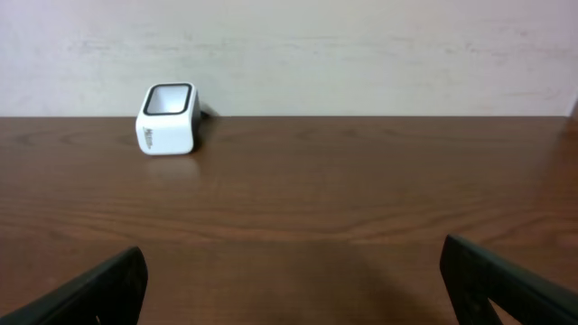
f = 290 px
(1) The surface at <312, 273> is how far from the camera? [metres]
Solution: 0.281 meters
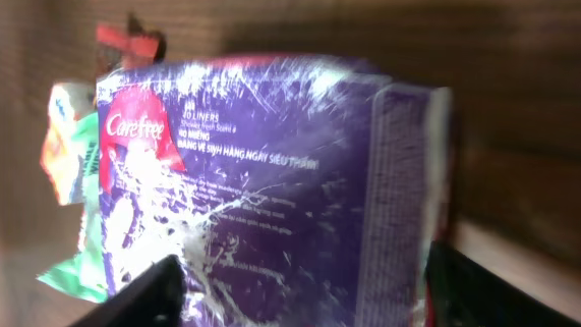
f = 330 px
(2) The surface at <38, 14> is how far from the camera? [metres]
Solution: 0.307 meters
